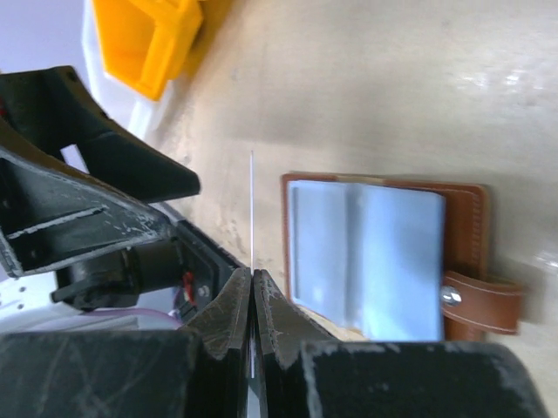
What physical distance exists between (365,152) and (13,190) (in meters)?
0.195

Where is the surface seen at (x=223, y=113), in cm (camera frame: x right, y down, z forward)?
(-5.5, -9.4, 37.4)

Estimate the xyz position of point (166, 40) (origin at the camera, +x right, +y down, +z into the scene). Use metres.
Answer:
(-0.106, -0.159, 0.353)

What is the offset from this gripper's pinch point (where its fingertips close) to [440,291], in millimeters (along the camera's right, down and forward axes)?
(85, 10, 32)

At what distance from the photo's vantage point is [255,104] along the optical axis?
1.066 ft

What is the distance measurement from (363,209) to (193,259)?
283 millimetres

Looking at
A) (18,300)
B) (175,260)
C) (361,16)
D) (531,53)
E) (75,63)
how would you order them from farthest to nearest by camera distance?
(75,63) → (175,260) → (18,300) → (361,16) → (531,53)

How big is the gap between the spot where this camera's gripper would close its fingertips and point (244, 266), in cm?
24.1

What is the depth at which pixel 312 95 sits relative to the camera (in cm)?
26.5

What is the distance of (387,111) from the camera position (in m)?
0.217

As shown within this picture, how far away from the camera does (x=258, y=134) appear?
0.327 metres

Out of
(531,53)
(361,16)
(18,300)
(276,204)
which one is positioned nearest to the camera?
(531,53)

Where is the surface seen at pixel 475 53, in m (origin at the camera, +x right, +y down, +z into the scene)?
(0.088, -0.070, 0.175)

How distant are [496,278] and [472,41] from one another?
0.108m

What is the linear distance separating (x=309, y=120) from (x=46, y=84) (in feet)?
0.568

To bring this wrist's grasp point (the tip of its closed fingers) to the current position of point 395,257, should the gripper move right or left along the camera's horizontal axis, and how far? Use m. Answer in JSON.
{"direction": "right", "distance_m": 0.071}

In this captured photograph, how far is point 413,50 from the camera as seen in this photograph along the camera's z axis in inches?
7.83

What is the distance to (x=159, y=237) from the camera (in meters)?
0.192

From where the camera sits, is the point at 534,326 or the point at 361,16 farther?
the point at 361,16

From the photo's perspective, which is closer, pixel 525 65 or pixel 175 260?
pixel 525 65

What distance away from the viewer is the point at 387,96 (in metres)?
0.215

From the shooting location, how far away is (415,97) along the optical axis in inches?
7.93

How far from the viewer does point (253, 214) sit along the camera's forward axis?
351 millimetres

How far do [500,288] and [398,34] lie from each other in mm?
137

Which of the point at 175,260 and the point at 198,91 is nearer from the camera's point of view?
the point at 198,91

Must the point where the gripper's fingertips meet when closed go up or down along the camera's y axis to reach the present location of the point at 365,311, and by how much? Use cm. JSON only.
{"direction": "down", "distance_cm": 3.4}

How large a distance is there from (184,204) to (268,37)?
0.855 feet
